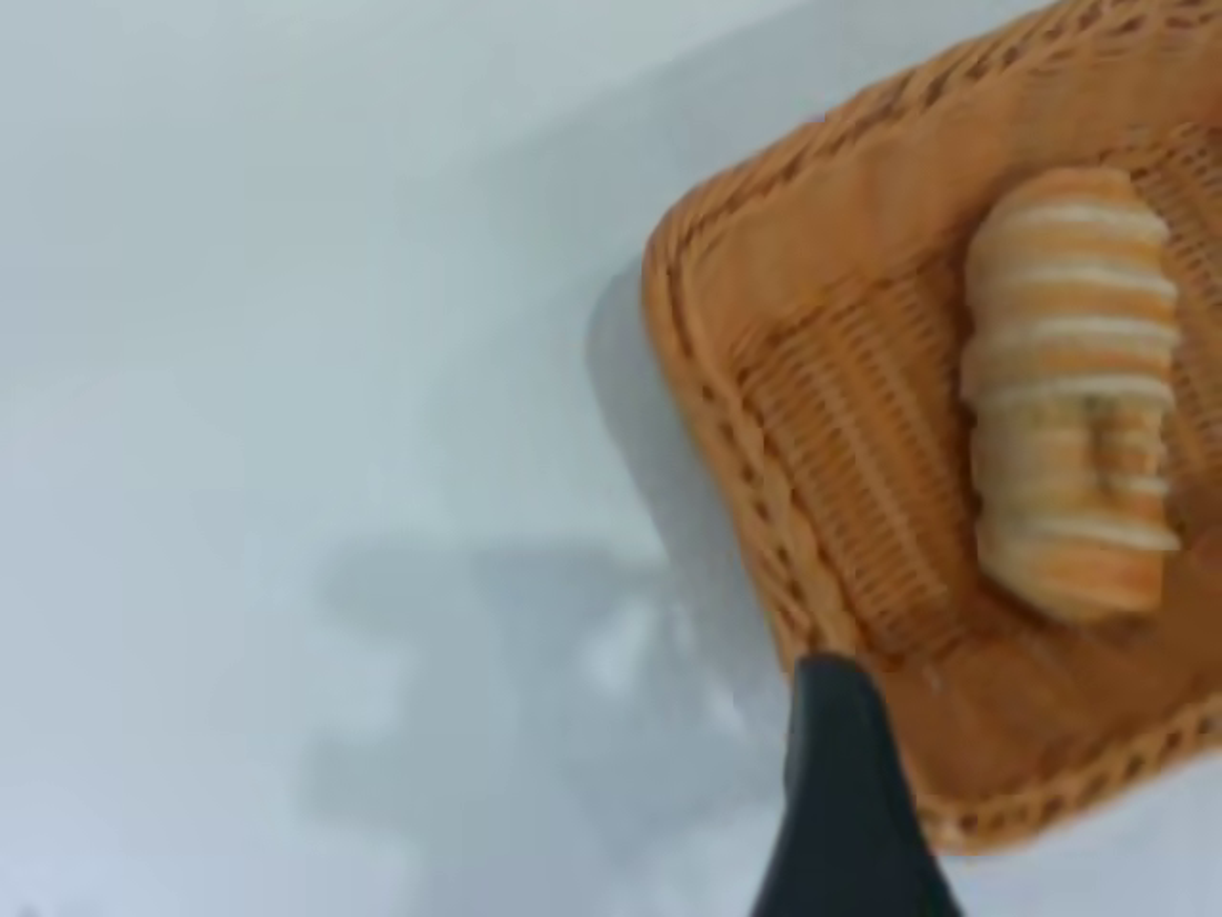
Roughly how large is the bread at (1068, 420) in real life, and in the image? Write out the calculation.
Real span ≈ 14.3 cm
Edge pixels: (1067, 621), (1071, 169)
Apparent span = √((1071 − 1067)² + (621 − 169)²) = 452 px
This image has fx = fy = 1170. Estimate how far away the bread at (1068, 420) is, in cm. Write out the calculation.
Distance = focal length × real span / apparent span = 1170 × 14.3 / 452 = 37.0 cm
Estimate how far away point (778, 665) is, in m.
0.397
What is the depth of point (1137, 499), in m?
0.359
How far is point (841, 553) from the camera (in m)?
0.390
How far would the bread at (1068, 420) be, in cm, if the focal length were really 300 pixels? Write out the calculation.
Distance = focal length × real span / apparent span = 300 × 14.3 / 452 = 9.5 cm
